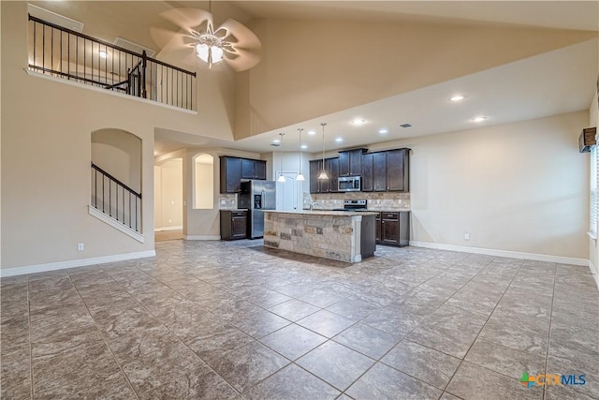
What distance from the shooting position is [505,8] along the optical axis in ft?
8.95

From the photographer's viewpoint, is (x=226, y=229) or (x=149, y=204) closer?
(x=149, y=204)

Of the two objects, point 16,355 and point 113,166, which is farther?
point 113,166

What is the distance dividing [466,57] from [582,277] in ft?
12.4

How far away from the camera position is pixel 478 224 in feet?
19.2

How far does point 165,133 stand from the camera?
20.7 ft

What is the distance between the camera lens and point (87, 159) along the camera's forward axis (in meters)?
4.85

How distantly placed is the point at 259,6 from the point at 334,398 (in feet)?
22.1

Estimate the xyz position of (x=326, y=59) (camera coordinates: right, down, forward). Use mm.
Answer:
(506, -2663, 4938)

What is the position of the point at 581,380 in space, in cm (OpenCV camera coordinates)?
(191, 122, 176)

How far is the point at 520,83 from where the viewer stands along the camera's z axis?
3602 mm

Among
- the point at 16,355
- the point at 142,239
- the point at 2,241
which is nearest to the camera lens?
the point at 16,355

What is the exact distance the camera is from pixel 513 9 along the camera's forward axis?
270cm

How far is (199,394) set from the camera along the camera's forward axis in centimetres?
161

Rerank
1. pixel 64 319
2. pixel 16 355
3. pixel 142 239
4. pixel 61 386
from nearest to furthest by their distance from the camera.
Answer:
pixel 61 386 → pixel 16 355 → pixel 64 319 → pixel 142 239

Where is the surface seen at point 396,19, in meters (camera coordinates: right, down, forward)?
(1.42, -2.65, 3.82)

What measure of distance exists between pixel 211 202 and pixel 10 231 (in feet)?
20.2

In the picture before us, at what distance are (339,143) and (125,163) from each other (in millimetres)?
5538

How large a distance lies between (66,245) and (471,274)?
699 centimetres

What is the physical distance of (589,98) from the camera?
13.6 ft

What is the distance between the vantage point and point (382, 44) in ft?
13.5

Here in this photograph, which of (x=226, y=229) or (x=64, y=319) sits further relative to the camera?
(x=226, y=229)

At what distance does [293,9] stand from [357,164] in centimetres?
418
